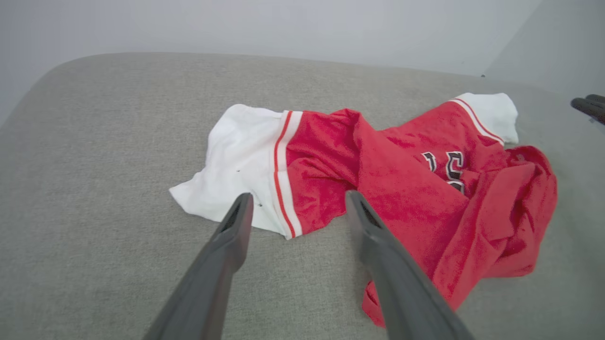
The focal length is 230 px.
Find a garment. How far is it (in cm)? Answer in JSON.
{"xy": [401, 188], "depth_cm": 21.3}
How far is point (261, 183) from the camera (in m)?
0.214
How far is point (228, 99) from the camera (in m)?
0.304
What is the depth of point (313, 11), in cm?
49.1
